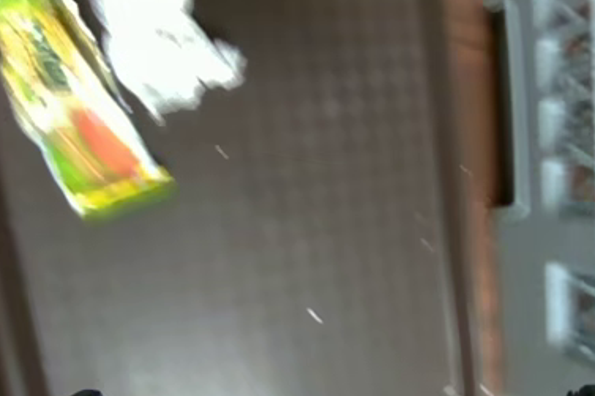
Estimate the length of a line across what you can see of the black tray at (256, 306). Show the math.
Physical span ≈ 29.7 cm
Opposite edges: (9, 239), (462, 201)
Span in pixels = sqrt((462 - 9)^2 + (239 - 201)^2) = 455 px
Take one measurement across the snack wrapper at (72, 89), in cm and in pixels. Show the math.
Physical span ≈ 5.7 cm
Opposite edges: (17, 120), (108, 69)
Span in pixels = sqrt((108 - 17)^2 + (120 - 69)^2) = 104 px
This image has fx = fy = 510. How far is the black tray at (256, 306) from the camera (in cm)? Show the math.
Depth = focal length * physical span / span in pixels = 510 * 29.7 / 455 = 33.3 cm
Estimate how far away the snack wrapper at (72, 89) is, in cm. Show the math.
Depth = focal length * physical span / span in pixels = 510 * 5.7 / 104 = 28.0 cm
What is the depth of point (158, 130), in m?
0.308
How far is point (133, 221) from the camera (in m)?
0.307
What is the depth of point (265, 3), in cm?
32.5
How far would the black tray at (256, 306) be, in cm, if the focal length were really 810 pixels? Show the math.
Depth = focal length * physical span / span in pixels = 810 * 29.7 / 455 = 52.9 cm
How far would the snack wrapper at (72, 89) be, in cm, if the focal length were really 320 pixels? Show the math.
Depth = focal length * physical span / span in pixels = 320 * 5.7 / 104 = 17.5 cm
